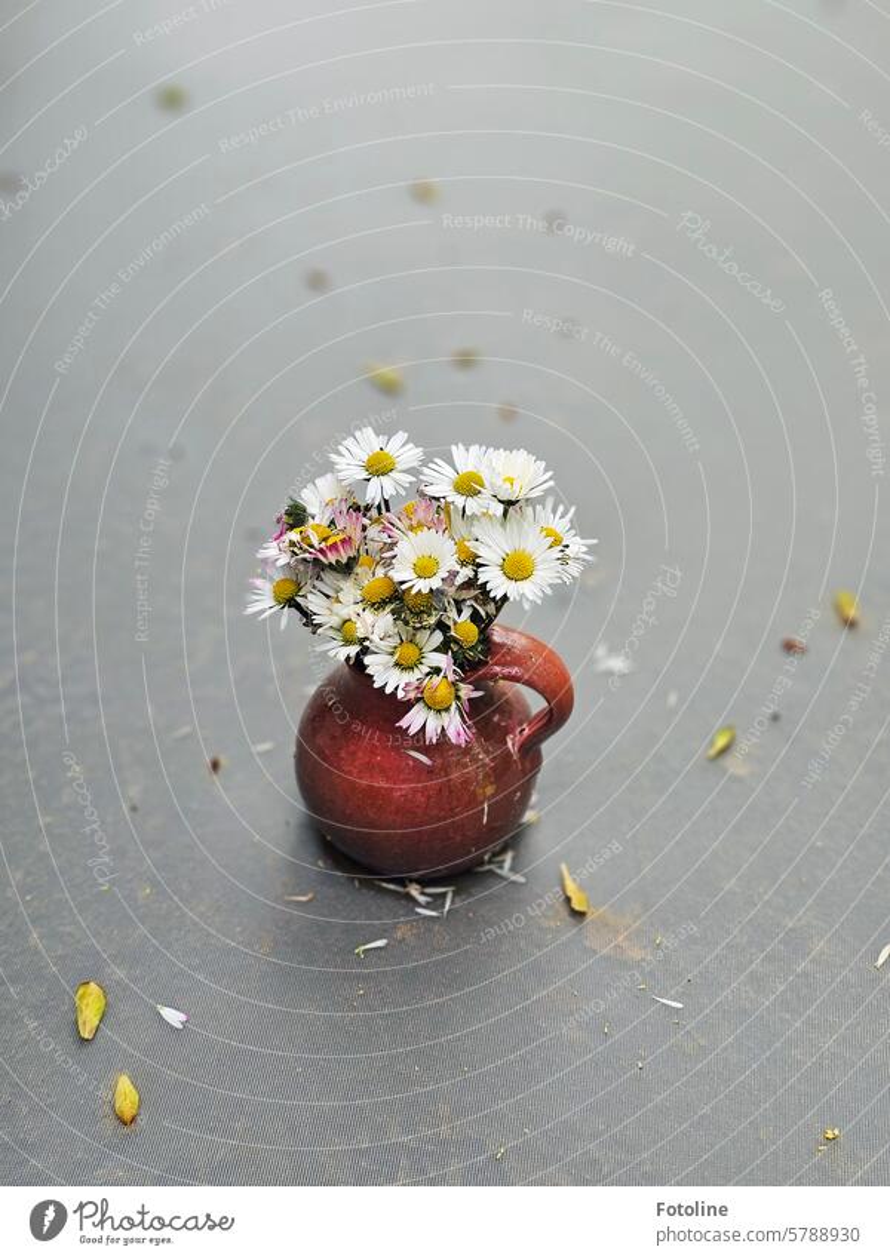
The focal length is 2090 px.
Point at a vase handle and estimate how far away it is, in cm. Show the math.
Location: (533, 675)
Endpoints: (503, 626), (555, 733)
Size in pixels = sqrt((555 - 503)^2 + (733 - 626)^2) = 119 px
True size: about 2.7 cm
Depth = focal length * true size / size in pixels = 2090 * 2.7 / 119 = 47.4 cm
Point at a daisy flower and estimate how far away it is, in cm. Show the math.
Location: (515, 559)
Endpoints: (481, 518), (545, 593)
Size in pixels = sqrt((545 - 481)^2 + (593 - 518)^2) = 99 px
True size: about 2.2 cm
Depth = focal length * true size / size in pixels = 2090 * 2.2 / 99 = 46.4 cm
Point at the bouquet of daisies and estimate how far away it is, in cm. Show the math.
Location: (416, 564)
Endpoints: (246, 611), (573, 510)
Size in pixels = sqrt((573 - 246)^2 + (611 - 510)^2) = 342 px
True size: about 7.6 cm
Depth = focal length * true size / size in pixels = 2090 * 7.6 / 342 = 46.4 cm
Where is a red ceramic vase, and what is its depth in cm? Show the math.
Location: (453, 777)
Endpoints: (313, 816), (571, 700)
Size in pixels = sqrt((571 - 313)^2 + (816 - 700)^2) = 283 px
True size: about 6.6 cm
Depth = focal length * true size / size in pixels = 2090 * 6.6 / 283 = 48.7 cm
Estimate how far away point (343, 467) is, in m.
0.478
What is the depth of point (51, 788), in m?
0.547
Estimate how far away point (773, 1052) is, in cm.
47.9
